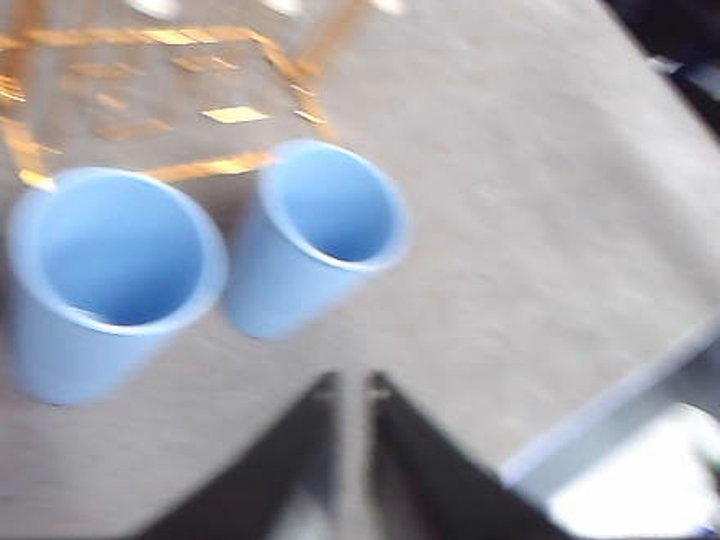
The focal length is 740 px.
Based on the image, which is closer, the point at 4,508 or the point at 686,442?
the point at 4,508

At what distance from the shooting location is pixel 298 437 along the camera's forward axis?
0.104 m

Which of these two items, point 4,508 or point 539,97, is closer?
point 4,508

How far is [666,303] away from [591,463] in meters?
0.208

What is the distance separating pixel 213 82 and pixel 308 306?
0.223 meters

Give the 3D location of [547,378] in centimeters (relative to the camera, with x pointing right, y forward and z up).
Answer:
(13.7, 55.0, -8.0)

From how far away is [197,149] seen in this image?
509 millimetres

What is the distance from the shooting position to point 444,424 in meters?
0.484

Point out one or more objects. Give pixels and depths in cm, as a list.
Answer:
- desk (504,180): 66.0 cm

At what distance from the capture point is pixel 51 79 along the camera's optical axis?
1.583 feet

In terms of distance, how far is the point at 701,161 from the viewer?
34.07 inches

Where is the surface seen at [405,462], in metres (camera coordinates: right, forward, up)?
(0.006, 0.096, -0.025)

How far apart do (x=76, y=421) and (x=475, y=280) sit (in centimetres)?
31.0

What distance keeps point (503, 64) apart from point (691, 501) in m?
0.449

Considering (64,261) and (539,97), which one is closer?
(64,261)

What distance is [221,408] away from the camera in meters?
0.419

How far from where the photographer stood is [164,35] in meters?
0.549

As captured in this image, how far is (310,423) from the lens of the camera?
10.9cm
